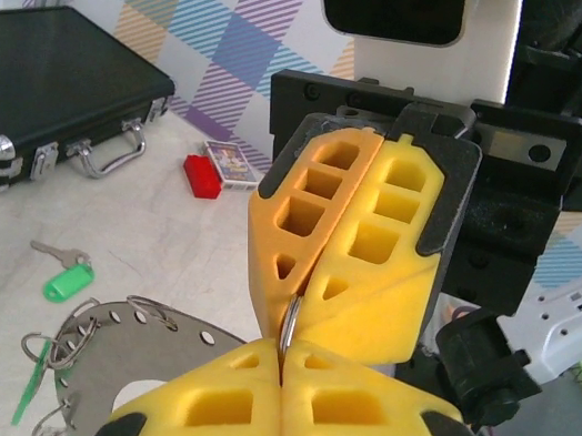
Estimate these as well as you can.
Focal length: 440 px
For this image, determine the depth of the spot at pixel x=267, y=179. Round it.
12 centimetres
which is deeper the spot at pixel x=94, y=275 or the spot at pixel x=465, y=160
the spot at pixel x=94, y=275
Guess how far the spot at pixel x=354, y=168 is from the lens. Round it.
12 centimetres
